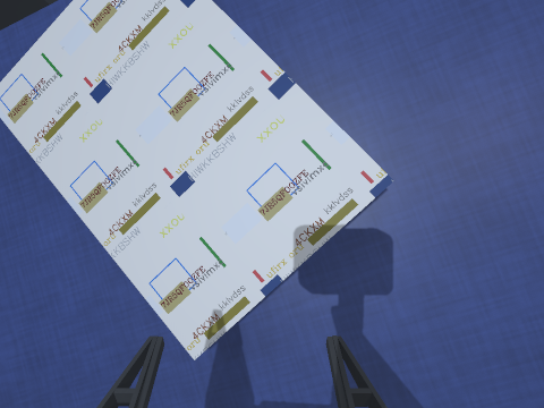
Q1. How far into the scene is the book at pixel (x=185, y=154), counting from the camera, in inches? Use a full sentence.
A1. From the lens, the book at pixel (x=185, y=154) is about 8.4in away.

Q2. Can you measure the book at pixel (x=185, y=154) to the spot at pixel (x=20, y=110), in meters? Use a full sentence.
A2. In the real scene, the book at pixel (x=185, y=154) and the spot at pixel (x=20, y=110) are separated by 0.127m, point to point.

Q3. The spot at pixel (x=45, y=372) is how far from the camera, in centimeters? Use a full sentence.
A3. In this image, the depth of the spot at pixel (x=45, y=372) is roughly 25.7cm.

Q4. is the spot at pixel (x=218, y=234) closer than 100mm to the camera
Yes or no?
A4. no

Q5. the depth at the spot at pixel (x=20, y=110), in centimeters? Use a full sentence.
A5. From the lens, the spot at pixel (x=20, y=110) is about 23.3cm away.

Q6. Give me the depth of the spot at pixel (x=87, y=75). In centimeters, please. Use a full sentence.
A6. In this image, the depth of the spot at pixel (x=87, y=75) is roughly 22.6cm.

